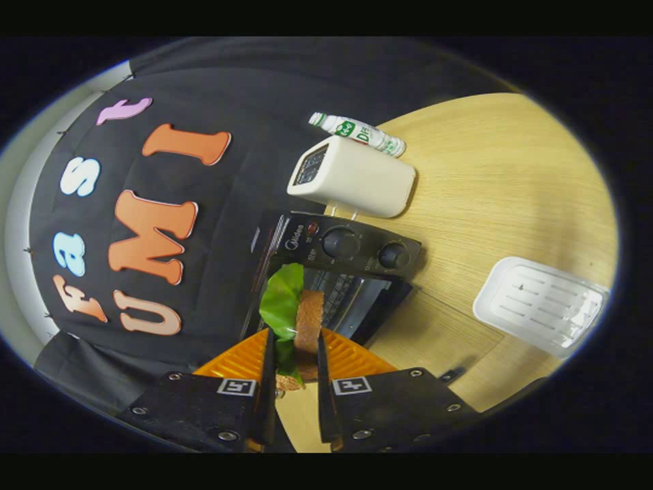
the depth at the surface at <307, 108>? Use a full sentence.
From the viewpoint of this photo, the surface at <307, 108> is 55.6 cm away.
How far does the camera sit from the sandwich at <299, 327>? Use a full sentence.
The z-distance from the camera to the sandwich at <299, 327> is 12.5 cm.
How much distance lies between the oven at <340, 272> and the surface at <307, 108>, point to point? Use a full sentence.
The oven at <340, 272> and the surface at <307, 108> sit about 60.2 cm from each other.
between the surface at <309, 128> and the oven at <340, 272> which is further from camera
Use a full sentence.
Comparing the surface at <309, 128> with the oven at <340, 272>, the object at greater depth is the surface at <309, 128>.
